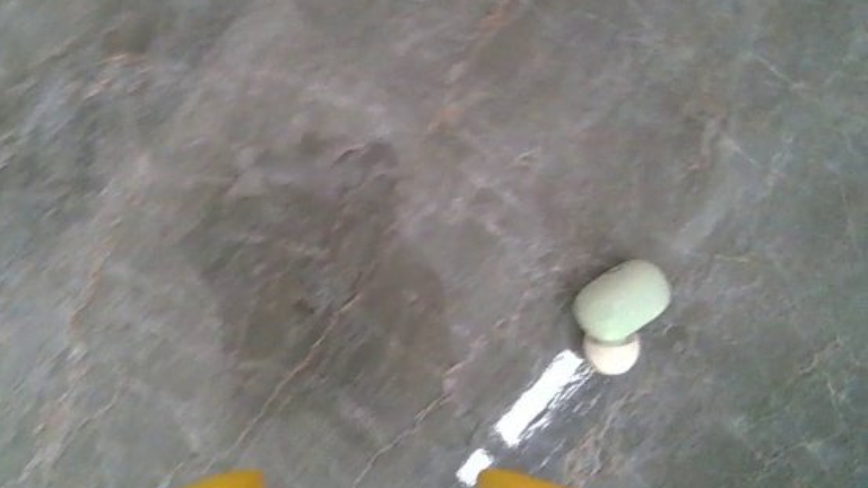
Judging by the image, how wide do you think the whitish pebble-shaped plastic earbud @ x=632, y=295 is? 1.5 cm
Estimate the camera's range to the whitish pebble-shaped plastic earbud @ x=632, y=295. 13.8 cm
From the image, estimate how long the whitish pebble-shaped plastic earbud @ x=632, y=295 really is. 2.6 cm
